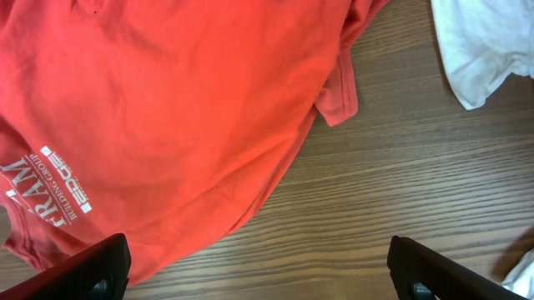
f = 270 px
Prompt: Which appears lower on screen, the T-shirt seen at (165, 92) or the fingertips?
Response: the fingertips

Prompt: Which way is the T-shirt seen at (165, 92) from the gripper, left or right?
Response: left

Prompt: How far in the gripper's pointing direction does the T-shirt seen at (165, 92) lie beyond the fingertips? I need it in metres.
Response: 0.230

